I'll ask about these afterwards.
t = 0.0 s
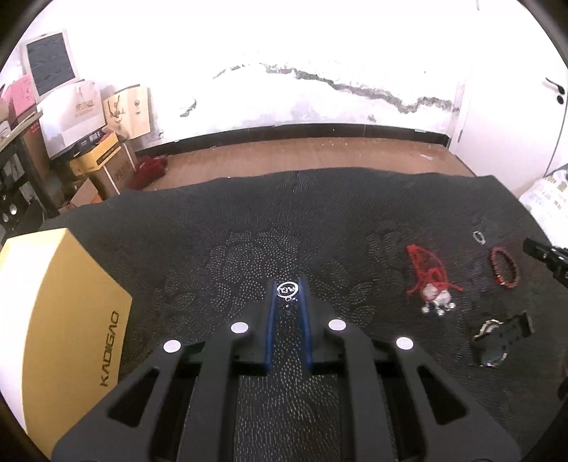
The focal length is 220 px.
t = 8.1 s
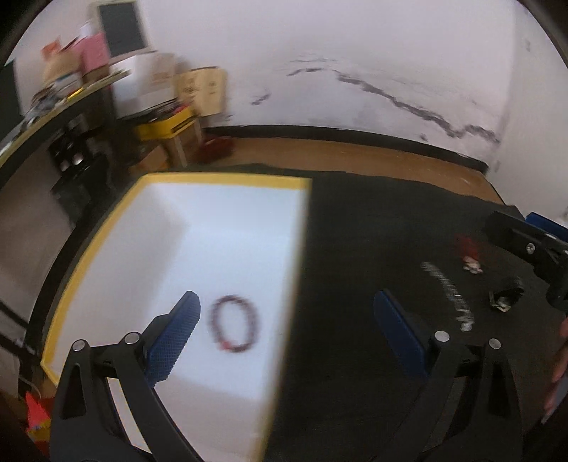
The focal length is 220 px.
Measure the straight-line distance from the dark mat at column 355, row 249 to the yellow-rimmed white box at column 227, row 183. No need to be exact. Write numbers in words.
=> twenty centimetres
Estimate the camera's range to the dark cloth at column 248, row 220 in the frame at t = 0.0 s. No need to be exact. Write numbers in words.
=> twenty-five centimetres
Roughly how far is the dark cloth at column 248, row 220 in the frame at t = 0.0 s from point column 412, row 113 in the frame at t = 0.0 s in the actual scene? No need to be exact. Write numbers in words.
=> one hundred sixty-three centimetres
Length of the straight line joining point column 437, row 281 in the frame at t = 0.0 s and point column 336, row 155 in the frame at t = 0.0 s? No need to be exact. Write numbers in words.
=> one hundred seventeen centimetres
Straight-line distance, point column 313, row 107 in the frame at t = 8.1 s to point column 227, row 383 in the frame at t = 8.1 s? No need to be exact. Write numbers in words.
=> one hundred fifty-five centimetres
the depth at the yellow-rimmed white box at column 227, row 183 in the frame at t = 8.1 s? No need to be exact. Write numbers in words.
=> twenty-six centimetres
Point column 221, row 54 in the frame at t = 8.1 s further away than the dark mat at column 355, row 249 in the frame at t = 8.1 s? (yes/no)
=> yes
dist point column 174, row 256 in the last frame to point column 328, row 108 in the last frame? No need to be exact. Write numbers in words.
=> one hundred forty-two centimetres
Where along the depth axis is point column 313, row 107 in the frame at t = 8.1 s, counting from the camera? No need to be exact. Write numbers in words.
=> one hundred thirty-two centimetres
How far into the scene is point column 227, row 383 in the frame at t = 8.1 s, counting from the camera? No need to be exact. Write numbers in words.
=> nineteen centimetres
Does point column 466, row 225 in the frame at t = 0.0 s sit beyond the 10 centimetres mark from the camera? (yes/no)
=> yes
